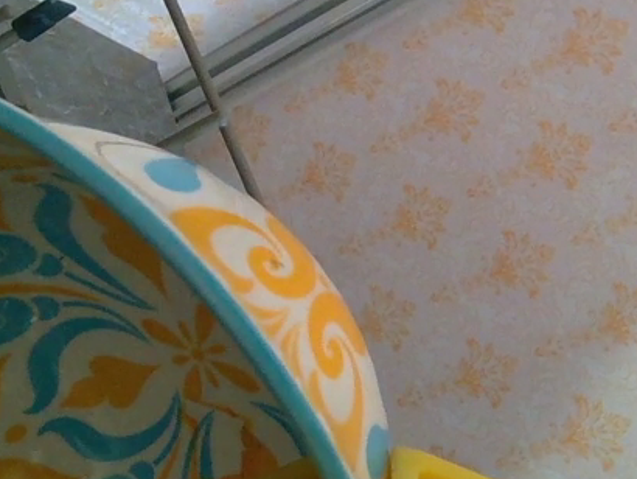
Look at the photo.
deeper of the spot at pixel <250, 437> and the spot at pixel <636, 36>: spot at pixel <636, 36>
sensor-to-spot at pixel <558, 81> distance (cm): 47.5
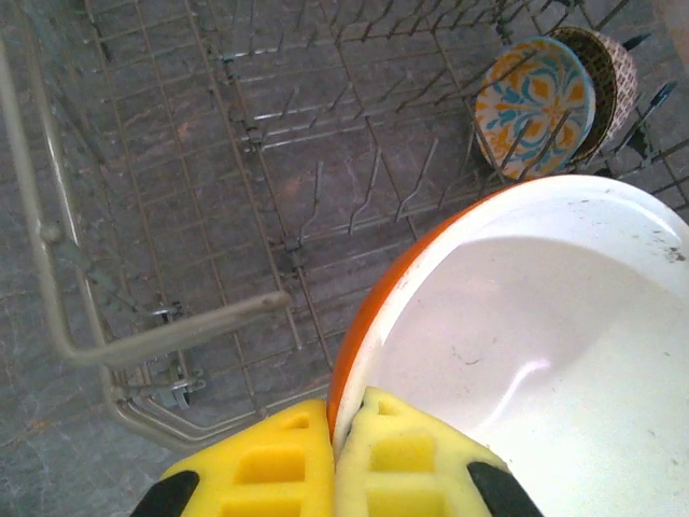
deeper of the spot at pixel <670, 336> and the spot at pixel <134, 471>: spot at pixel <134, 471>
sensor-to-spot at pixel <451, 389> distance (cm): 13.6
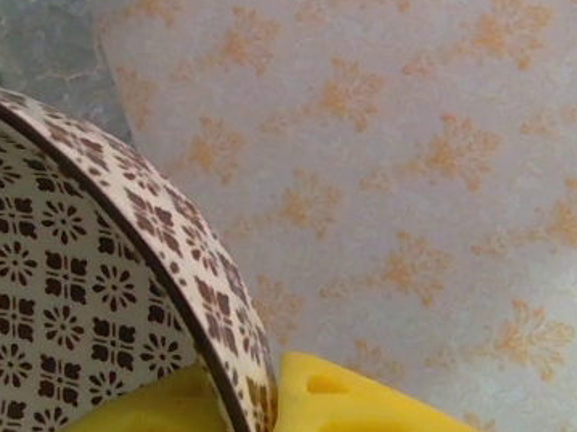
deeper of the spot at pixel <134, 323> and the spot at pixel <484, 357>: spot at pixel <484, 357>
sensor-to-spot at pixel <81, 28> distance (cm): 46.0
